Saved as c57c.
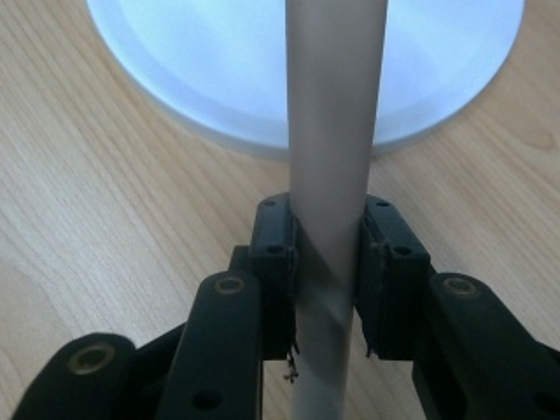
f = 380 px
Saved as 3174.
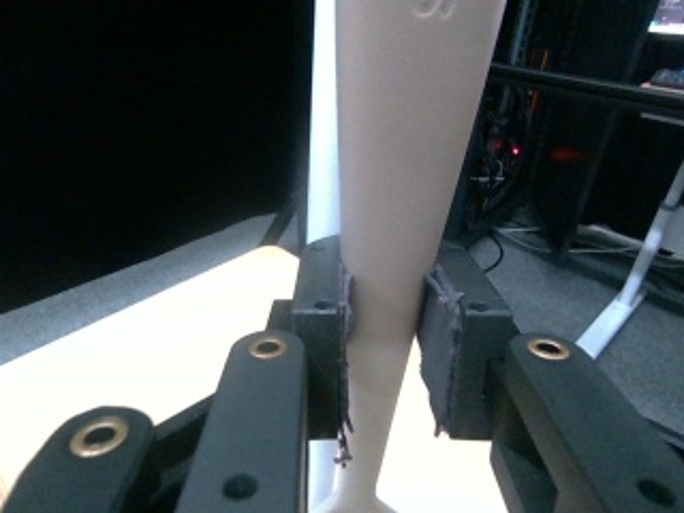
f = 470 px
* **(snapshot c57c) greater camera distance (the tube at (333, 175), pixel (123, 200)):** pixel (123, 200)
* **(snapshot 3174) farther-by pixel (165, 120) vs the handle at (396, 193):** 1.264 m
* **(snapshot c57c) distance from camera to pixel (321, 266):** 0.088 m
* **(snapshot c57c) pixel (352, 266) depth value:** 0.090 m
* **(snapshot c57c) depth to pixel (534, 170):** 0.168 m
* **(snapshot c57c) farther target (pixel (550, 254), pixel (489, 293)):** pixel (550, 254)
